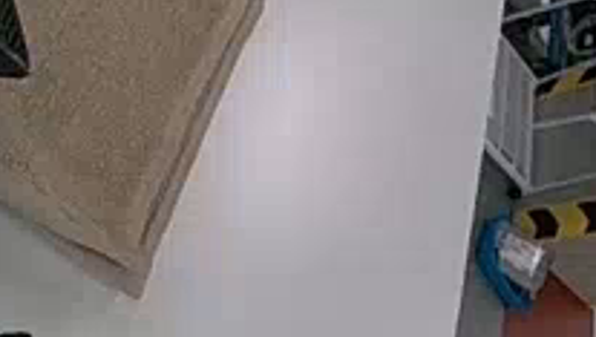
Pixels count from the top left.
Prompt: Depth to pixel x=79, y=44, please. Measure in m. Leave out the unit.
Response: 0.301

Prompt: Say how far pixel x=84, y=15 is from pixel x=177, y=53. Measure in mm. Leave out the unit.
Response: 56

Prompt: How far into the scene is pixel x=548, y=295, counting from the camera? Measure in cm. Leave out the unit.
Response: 264.9

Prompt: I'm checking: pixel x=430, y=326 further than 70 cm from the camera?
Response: Nope

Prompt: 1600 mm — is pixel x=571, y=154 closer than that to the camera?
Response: Nope

